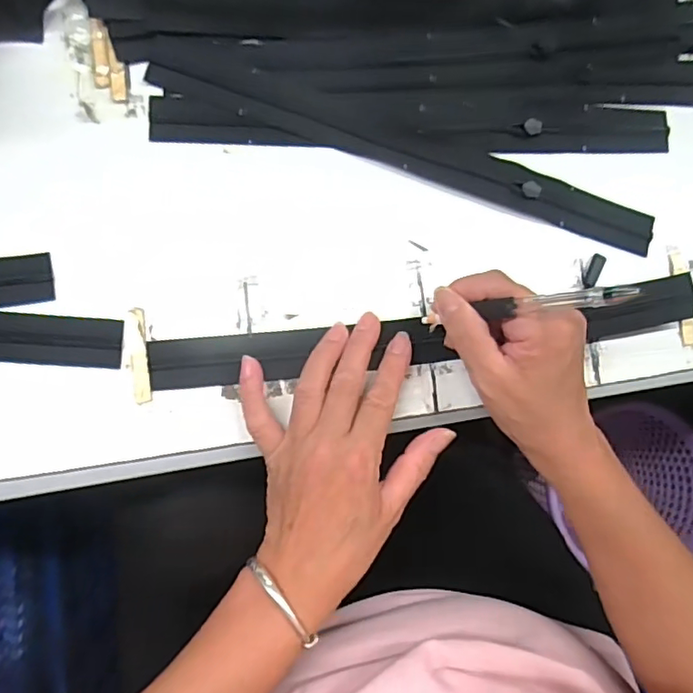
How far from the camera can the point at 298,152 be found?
366 millimetres

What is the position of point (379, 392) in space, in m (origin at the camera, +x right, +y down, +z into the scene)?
(0.020, 0.028, 0.338)

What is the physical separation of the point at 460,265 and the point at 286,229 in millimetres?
117

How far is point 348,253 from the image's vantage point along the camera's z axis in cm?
36.7

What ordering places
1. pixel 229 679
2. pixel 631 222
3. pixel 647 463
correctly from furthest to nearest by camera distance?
pixel 647 463, pixel 631 222, pixel 229 679

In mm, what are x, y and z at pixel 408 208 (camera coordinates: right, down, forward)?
(41, -91, 370)

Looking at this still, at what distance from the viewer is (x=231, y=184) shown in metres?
0.361

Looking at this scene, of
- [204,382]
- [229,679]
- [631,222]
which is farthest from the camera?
[631,222]

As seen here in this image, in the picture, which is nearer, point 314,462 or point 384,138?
point 314,462

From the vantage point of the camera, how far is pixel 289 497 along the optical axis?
32.4 centimetres

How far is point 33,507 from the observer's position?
0.694m

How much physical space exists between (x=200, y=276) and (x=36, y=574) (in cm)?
57.2

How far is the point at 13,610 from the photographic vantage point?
2.129 feet

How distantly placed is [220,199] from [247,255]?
0.040m

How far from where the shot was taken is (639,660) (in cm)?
33.7

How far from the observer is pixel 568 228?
38.1 centimetres

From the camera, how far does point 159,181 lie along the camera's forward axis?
357mm

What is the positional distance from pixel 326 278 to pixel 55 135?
193 mm

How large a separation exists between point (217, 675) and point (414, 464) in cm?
15.7

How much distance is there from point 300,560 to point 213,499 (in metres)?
0.248

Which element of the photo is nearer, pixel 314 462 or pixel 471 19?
pixel 314 462

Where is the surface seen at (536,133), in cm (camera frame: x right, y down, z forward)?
(12.8, -14.4, 37.8)

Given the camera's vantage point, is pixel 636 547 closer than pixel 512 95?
Yes
